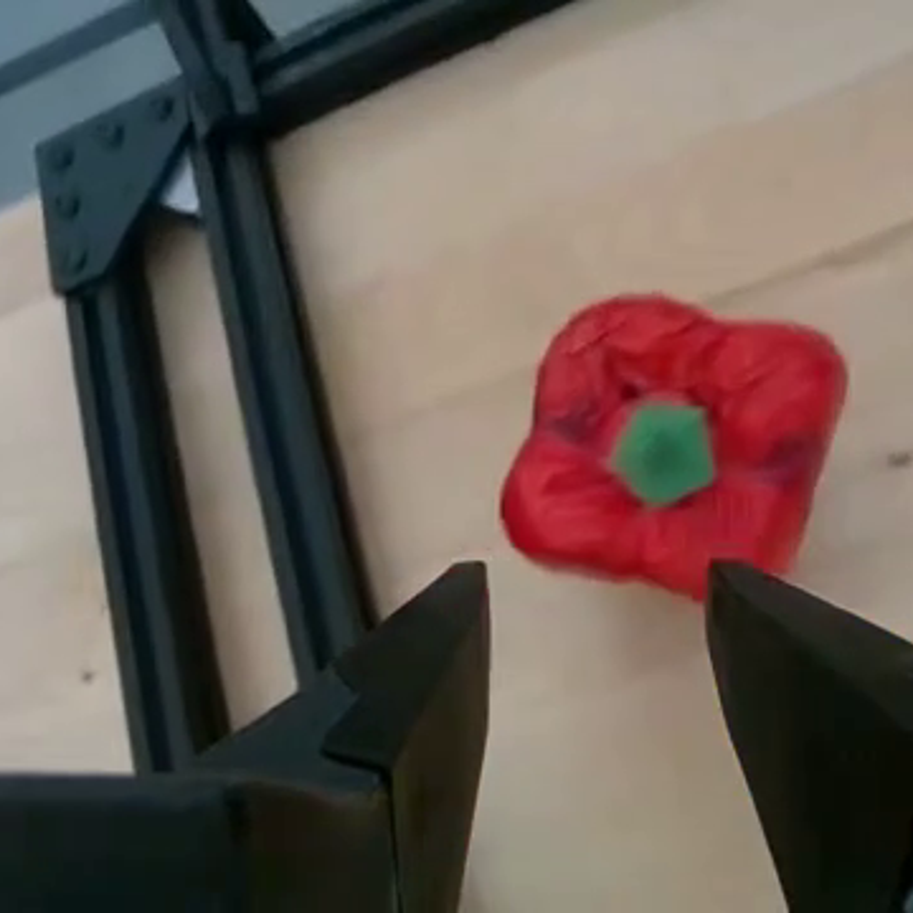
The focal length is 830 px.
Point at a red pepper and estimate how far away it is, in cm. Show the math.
Pixel: (688, 404)
Endpoints: (533, 413), (817, 477)
Size in the image = sqrt((817 - 533)^2 + (477 - 413)^2) = 291 px
Real size ≈ 5.8 cm
Distance from the camera = focal length * real size / size in the image = 830 * 5.8 / 291 = 16.5 cm
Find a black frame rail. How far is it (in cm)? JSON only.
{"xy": [265, 84], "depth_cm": 27.3}
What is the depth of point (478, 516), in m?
0.240
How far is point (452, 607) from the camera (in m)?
0.090
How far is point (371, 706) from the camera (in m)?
0.067
